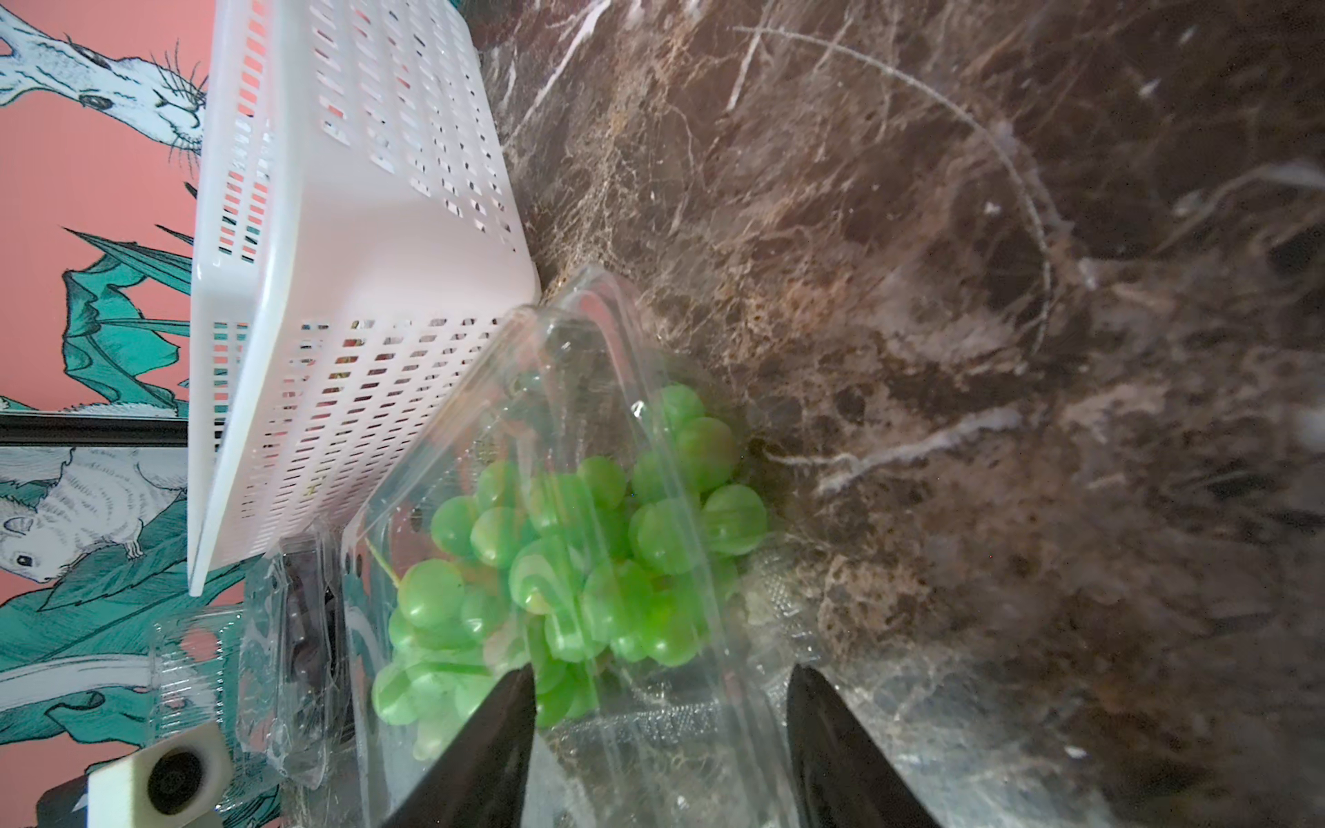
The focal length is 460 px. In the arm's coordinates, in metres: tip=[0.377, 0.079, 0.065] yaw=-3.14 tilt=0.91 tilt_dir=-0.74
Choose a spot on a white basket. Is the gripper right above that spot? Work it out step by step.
White basket: pixel (366, 271)
Going straight down, the gripper lands at: (785, 629)
Error right in the image ≈ -0.095 m
Error up in the image ≈ 0.098 m
Image right, in the arm's axes = (cos(yaw), sin(yaw)) = (cos(-3.14), sin(-3.14)) = (-1.000, -0.002)
Image up, in the arm's axes = (-sin(yaw), cos(yaw)) = (0.002, -1.000)
Move = error right × image right + error up × image up = -0.095 × (-1.000, -0.002) + 0.098 × (0.002, -1.000) = (0.095, -0.098) m
Goal = tip + move = (0.377, 0.079) + (0.095, -0.098) = (0.472, -0.019) m
Distance to move = √(0.095² + (-0.098)²) = 0.136 m
Lined up (within 0.02 m)? 0.136 ≥ 0.02, so no
